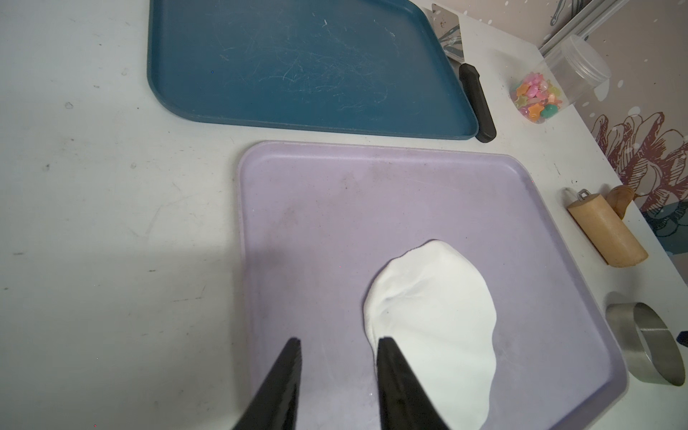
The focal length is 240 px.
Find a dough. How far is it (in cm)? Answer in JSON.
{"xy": [428, 305], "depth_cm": 20.6}
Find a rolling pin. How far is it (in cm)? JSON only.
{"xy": [622, 251], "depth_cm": 31.5}
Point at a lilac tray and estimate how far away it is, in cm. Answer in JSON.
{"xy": [340, 206], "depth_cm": 21.4}
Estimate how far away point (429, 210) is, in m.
0.252
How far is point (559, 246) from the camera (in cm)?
31.0
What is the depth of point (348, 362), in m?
0.169
